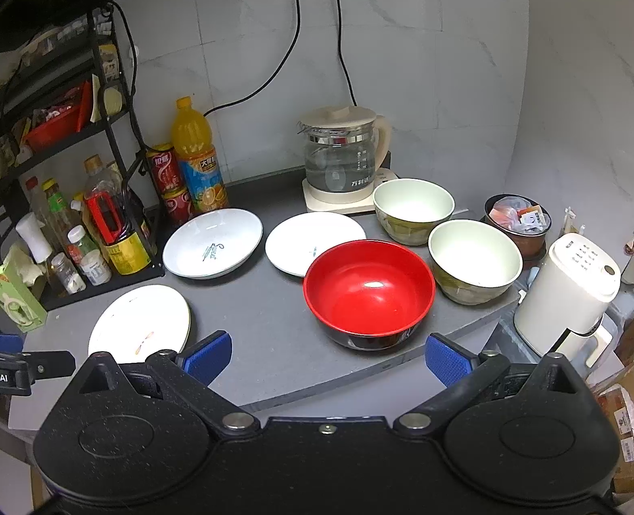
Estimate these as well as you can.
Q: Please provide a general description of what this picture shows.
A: The picture shows a grey kitchen counter holding plates, bowls, a glass kettle, a white appliance and a rack of bottles, with black gripper parts bearing blue pads in the foreground.
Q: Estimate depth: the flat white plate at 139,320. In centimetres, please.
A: approx. 43.2 cm
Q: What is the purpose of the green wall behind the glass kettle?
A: The wall is white, not green.
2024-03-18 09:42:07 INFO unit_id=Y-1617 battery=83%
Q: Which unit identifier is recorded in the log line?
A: The recorded unit identifier is Y-1617.
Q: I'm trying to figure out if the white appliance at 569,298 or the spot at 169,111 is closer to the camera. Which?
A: the white appliance at 569,298
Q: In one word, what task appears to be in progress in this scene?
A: Tidying
